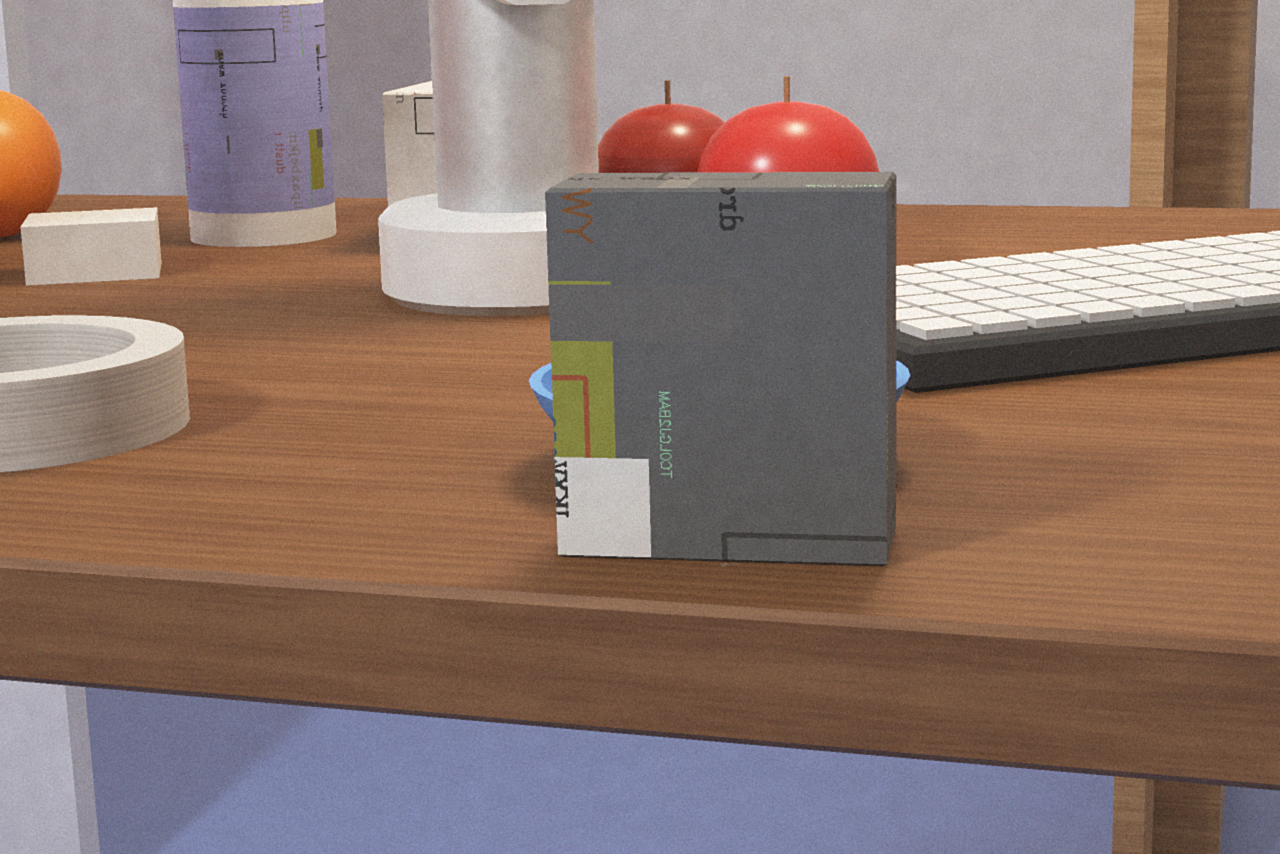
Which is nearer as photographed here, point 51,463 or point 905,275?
point 51,463

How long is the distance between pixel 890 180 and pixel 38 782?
205.9 centimetres

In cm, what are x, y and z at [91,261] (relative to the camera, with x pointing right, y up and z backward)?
(-22.5, 6.8, -87.3)

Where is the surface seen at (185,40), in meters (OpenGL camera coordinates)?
(-0.203, 0.173, -0.953)

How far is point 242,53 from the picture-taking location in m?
0.943

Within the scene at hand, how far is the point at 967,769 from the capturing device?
270.1 centimetres

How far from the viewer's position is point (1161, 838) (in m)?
2.316

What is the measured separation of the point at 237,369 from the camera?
2.263 feet

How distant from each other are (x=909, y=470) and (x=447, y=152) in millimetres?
306

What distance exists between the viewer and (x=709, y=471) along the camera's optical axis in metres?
0.463

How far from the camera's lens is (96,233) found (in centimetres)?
87.1

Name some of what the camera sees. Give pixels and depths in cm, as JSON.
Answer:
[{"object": "box", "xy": [724, 365], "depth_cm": 45.7}]

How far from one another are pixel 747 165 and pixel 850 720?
410mm

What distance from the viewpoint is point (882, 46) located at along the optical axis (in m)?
3.169

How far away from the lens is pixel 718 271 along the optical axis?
45.2cm

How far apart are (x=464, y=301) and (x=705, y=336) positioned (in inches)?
12.80

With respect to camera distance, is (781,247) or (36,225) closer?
(781,247)

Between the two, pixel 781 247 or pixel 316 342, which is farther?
pixel 316 342
